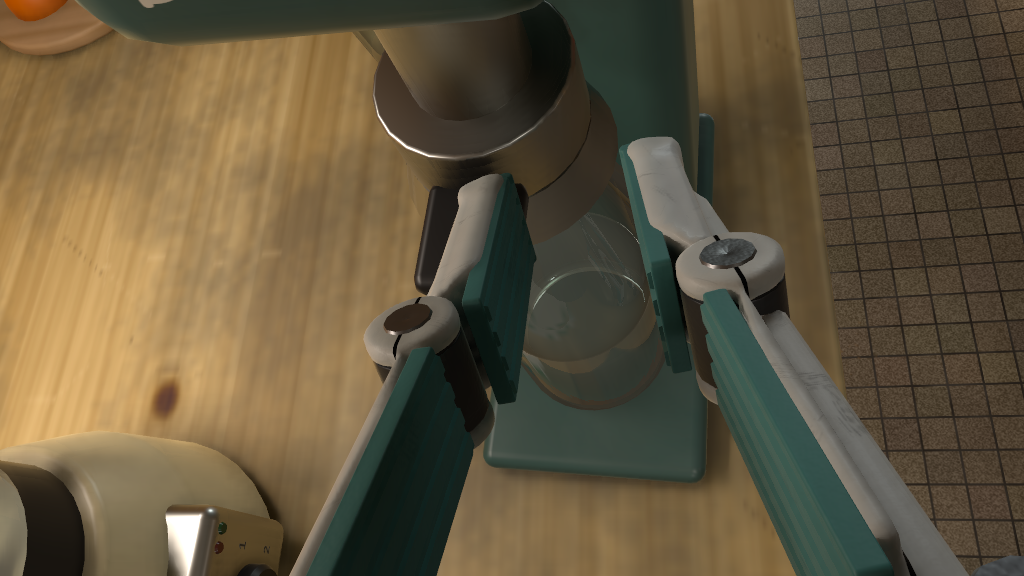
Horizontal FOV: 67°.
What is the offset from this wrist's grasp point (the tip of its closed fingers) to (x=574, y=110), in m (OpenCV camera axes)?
(0.003, -0.038, 0.043)

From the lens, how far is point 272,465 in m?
0.465

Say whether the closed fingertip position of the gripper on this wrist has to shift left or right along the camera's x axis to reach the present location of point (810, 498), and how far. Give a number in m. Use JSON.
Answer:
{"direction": "right", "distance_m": 0.017}

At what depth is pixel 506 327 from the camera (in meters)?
0.149

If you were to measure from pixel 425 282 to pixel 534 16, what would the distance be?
0.266 ft

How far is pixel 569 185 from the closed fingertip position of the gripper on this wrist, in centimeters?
6.1

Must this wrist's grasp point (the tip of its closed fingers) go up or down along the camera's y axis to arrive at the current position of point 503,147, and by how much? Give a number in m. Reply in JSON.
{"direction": "up", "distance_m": 0.026}

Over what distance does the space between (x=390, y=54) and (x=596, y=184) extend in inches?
2.99

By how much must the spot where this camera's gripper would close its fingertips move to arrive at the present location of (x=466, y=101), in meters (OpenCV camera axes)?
(-0.026, -0.037, 0.030)

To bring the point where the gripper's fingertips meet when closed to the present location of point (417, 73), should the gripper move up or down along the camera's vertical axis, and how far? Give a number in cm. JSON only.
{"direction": "up", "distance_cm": 4.3}

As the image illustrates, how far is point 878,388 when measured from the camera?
1254mm

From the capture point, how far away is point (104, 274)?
22.02 inches

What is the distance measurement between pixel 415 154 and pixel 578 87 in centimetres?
4.9

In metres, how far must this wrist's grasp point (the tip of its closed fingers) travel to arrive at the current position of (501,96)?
0.054

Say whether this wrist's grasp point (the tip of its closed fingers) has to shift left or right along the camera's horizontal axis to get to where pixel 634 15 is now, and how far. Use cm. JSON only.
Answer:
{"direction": "right", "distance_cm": 3.0}

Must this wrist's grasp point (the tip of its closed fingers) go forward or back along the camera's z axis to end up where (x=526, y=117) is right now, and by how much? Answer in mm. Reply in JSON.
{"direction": "forward", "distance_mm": 32}

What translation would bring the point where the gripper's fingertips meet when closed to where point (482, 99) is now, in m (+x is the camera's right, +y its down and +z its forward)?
(-0.022, -0.038, 0.030)

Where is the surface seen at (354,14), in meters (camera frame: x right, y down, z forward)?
(-0.026, -0.046, 0.128)

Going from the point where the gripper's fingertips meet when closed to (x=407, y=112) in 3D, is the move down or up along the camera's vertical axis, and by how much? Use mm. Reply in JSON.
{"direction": "up", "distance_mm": 38}

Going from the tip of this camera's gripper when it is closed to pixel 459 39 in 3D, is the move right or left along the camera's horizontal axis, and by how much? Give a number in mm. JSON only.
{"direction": "left", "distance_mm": 27}
